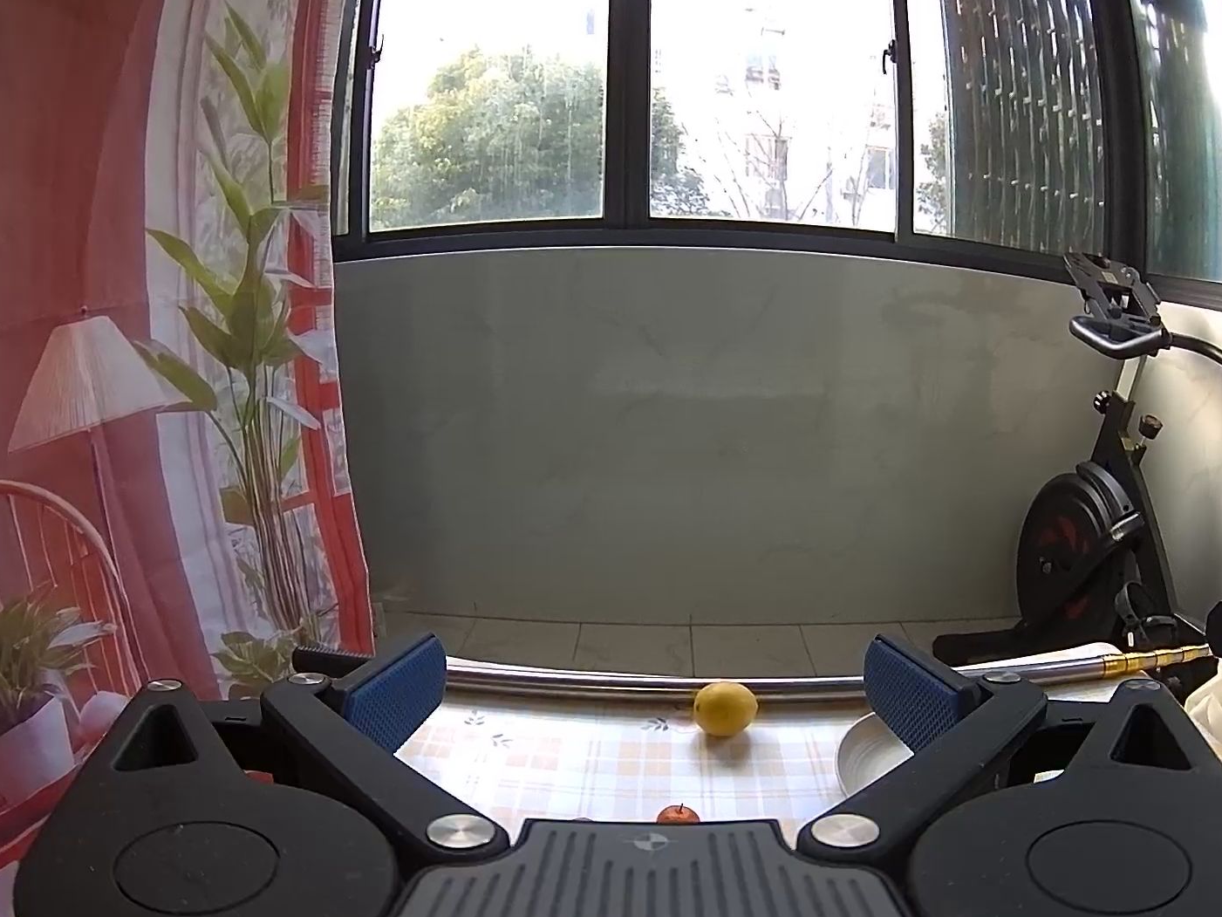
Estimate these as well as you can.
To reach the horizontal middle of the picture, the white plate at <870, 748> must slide left.
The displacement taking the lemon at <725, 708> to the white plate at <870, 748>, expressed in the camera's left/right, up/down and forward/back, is 140 millimetres right, 40 millimetres down and 25 millimetres back.
